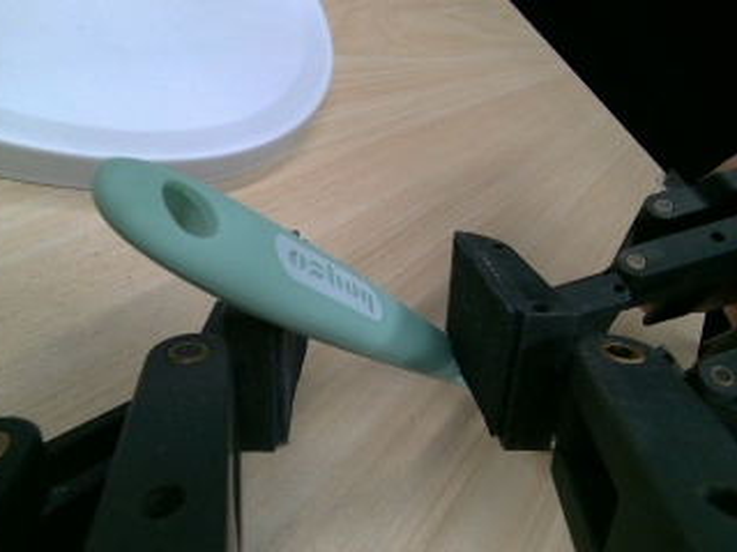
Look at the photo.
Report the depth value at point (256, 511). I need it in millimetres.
111 mm or so.
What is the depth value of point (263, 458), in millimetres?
Estimated at 118 mm.
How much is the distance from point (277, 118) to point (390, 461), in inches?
Around 4.5 in.
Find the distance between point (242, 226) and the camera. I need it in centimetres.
Close to 7.1 cm.
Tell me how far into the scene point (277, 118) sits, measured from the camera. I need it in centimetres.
Estimated at 16.8 cm.
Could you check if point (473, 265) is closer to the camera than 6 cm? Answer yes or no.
No
